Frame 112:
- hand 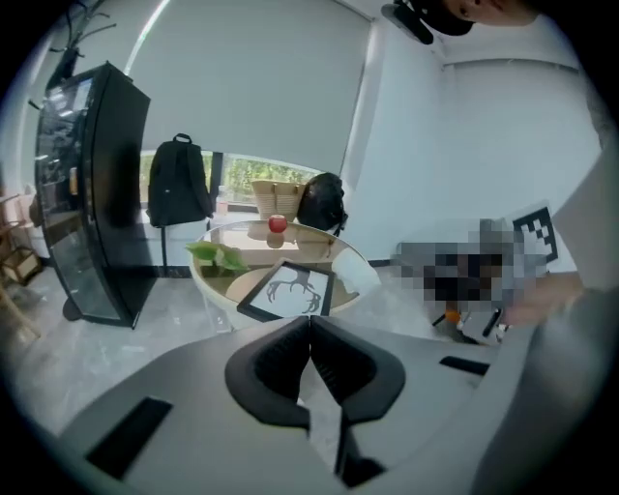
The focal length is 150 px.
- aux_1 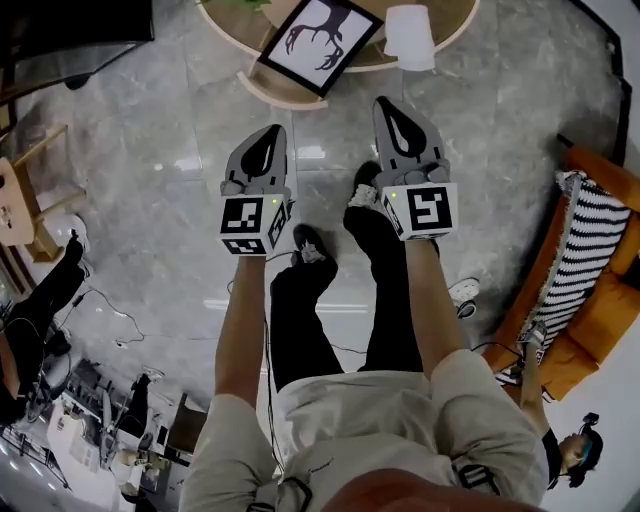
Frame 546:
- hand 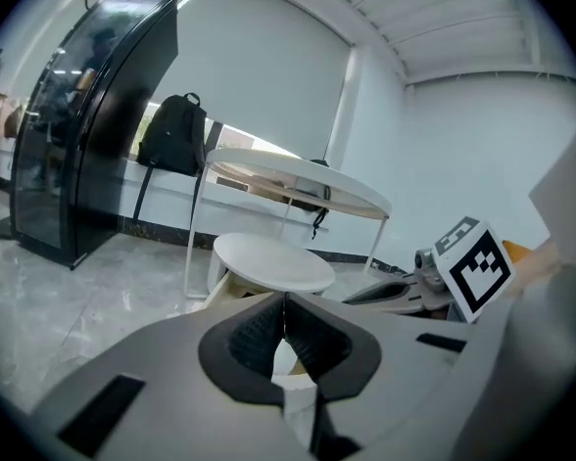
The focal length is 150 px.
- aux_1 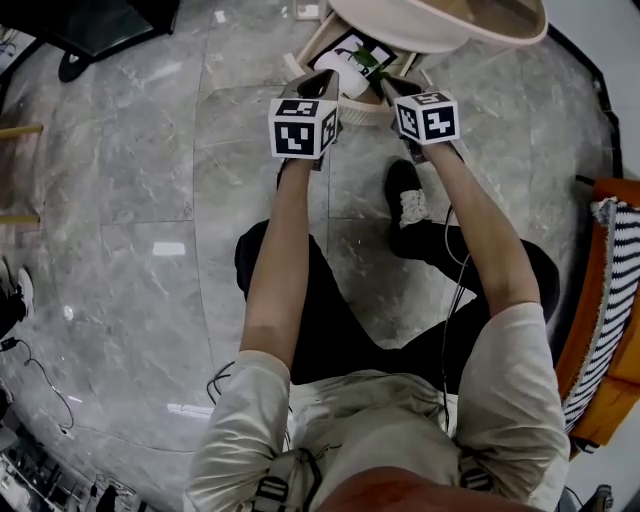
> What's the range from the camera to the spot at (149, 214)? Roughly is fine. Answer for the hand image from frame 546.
About 62cm.
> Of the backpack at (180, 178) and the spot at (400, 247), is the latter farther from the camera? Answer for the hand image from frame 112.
Yep.
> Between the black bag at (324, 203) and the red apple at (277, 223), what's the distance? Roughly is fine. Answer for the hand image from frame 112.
About 41cm.
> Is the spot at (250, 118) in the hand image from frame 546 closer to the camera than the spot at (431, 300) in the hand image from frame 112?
Yep.
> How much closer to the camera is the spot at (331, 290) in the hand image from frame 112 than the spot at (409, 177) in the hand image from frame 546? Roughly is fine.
118cm.
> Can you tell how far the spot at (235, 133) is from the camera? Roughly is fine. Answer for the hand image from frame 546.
About 92cm.
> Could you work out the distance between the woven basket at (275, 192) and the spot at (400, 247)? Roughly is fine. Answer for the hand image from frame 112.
About 151cm.
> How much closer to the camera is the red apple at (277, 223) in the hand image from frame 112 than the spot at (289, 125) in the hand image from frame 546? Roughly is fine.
45cm.
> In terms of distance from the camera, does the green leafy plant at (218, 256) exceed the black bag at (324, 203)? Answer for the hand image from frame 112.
Nope.
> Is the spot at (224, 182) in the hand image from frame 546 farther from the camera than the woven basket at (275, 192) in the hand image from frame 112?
Yep.
